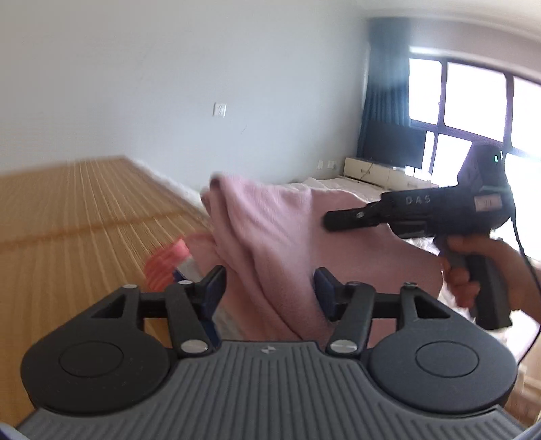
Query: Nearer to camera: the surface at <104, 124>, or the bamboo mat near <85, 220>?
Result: The bamboo mat near <85, 220>
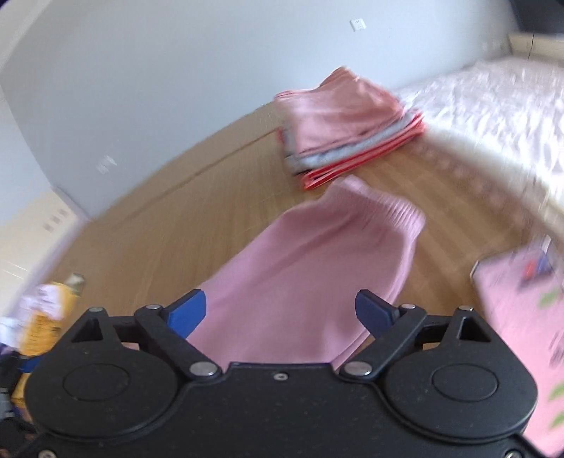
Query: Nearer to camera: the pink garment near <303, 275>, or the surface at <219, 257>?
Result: The pink garment near <303, 275>
